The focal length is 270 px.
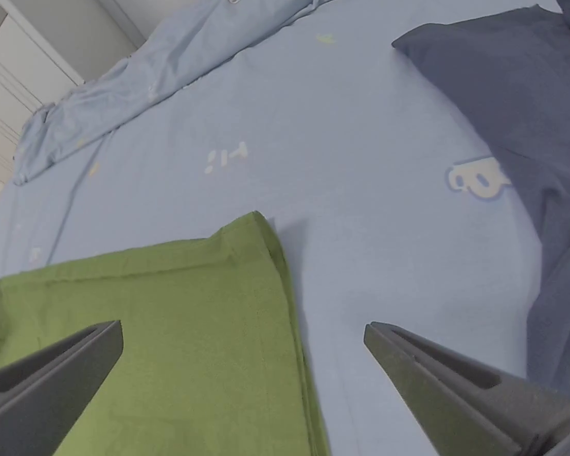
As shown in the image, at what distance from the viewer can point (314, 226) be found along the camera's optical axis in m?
0.192

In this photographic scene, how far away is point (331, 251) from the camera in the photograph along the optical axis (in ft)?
0.587

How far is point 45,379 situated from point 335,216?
17.7cm

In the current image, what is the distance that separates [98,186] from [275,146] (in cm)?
30.5

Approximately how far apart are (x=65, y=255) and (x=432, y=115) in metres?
0.461

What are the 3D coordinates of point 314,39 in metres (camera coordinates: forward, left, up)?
(0.319, -0.050, 0.258)

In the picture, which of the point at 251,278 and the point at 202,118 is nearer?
the point at 251,278

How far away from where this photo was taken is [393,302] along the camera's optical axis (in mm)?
151

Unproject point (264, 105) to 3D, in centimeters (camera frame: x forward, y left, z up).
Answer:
(28.3, 2.0, 13.8)

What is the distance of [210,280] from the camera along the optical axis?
196 mm

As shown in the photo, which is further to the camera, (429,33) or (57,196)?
(57,196)

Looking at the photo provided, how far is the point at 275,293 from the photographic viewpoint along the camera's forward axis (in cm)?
17.6

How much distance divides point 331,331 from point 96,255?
0.908 feet

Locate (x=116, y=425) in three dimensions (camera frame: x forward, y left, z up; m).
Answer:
(0.153, 0.120, -0.157)

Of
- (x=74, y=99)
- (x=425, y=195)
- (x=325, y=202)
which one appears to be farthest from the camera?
(x=74, y=99)

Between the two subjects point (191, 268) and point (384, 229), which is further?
point (191, 268)

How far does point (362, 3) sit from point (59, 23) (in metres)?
1.248

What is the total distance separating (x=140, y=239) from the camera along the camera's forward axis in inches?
9.90

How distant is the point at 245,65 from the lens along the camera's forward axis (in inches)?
13.89

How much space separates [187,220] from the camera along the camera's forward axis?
9.44 inches

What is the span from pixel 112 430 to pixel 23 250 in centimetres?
44.6

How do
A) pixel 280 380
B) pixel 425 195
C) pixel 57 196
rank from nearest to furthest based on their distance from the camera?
pixel 280 380 → pixel 425 195 → pixel 57 196

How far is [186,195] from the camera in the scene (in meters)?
0.257
